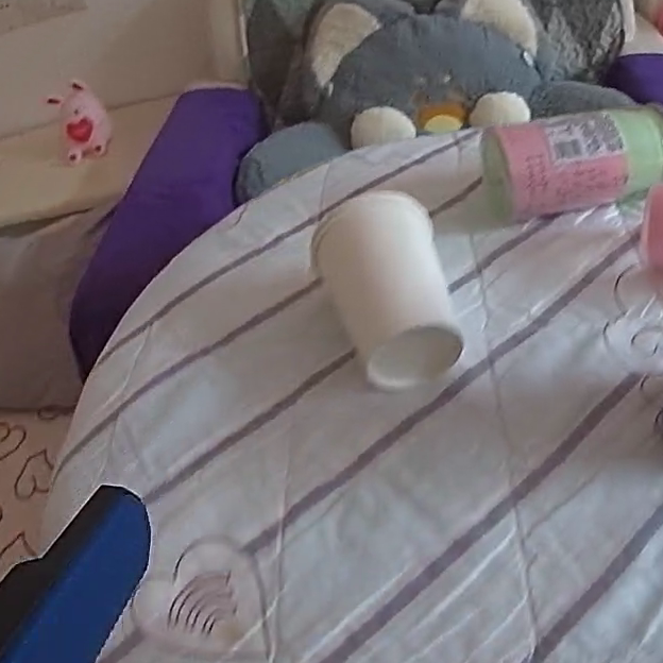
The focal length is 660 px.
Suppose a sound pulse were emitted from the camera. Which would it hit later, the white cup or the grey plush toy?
the grey plush toy

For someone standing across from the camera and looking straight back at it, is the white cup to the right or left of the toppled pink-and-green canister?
right

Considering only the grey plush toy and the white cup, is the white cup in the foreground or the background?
the foreground

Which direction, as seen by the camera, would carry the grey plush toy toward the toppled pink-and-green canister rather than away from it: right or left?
right

